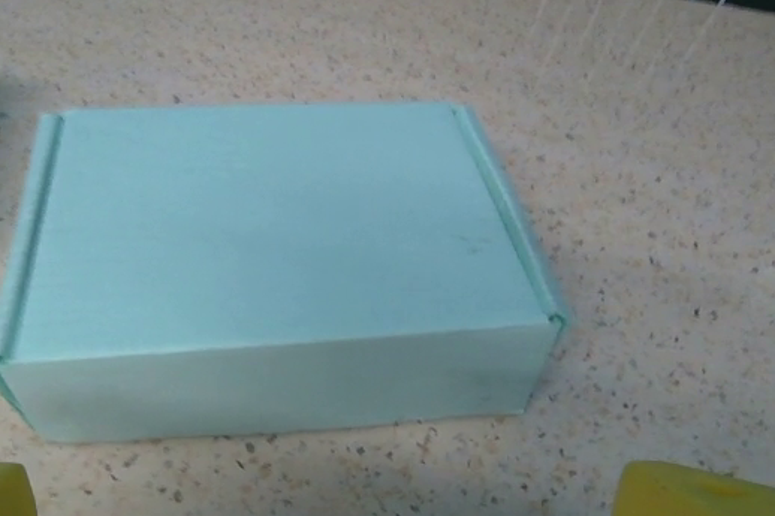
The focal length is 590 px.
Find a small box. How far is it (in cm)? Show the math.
Location: (253, 268)
Opposite edges: (6, 277), (544, 265)
Size in the image = √((544 - 6)² + (277 - 265)²) = 538 px
Real size ≈ 15.0 cm
Distance = focal length · real size / size in the image = 590 · 15.0 / 538 = 16.4 cm
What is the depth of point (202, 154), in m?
0.19
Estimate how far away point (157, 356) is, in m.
0.15
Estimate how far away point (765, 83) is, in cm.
32.9
